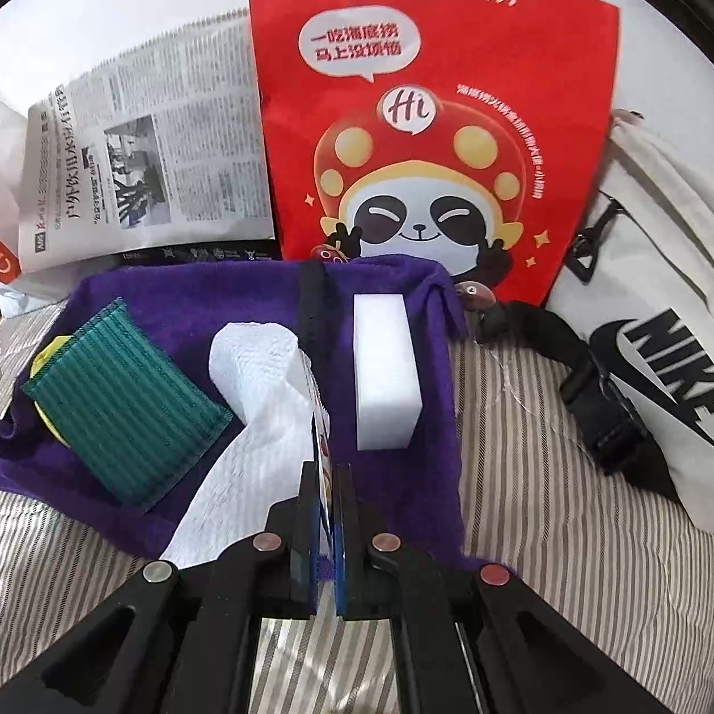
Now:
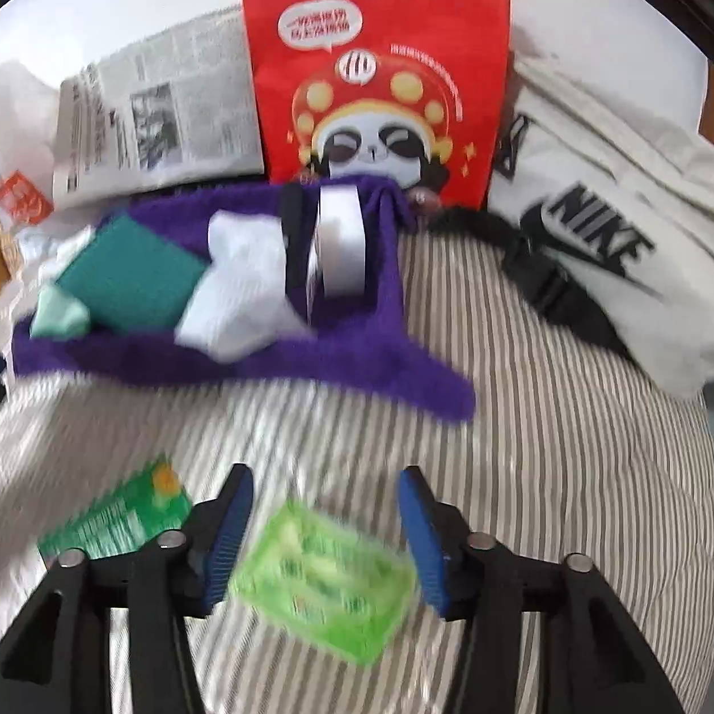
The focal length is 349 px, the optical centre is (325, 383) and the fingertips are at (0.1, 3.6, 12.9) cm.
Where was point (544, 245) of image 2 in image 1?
[616, 376]
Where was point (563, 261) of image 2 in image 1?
[633, 399]
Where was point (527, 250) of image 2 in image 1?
[597, 384]
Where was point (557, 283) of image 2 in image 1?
[626, 432]
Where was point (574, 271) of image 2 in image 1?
[643, 411]
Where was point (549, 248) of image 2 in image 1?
[621, 380]
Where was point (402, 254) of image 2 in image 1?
[450, 373]
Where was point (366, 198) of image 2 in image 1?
[408, 292]
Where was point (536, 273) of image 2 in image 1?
[603, 414]
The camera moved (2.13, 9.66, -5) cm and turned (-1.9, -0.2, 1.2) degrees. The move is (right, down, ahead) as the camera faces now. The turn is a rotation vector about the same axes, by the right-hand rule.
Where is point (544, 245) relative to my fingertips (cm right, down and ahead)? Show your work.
In image 1: (616, 376)
Lens distortion: too large to triangulate
Depth ≈ 23.1 cm
Right of the camera ≈ 18.1 cm
Down from the camera ≈ -11.4 cm
Offset = (right, down, depth) - fingertips = (18.1, -11.4, 23.1) - (0.1, 3.6, 12.9) = (18.0, -15.0, 10.2) cm
Between the fingers? no
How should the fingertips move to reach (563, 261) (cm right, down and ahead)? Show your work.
In image 1: (633, 399)
Lens distortion: too large to triangulate
Depth ≈ 22.0 cm
Right of the camera ≈ 19.1 cm
Down from the camera ≈ -9.8 cm
Offset = (right, down, depth) - fingertips = (19.1, -9.8, 22.0) - (0.1, 3.6, 12.9) = (19.0, -13.4, 9.1) cm
Between the fingers? no
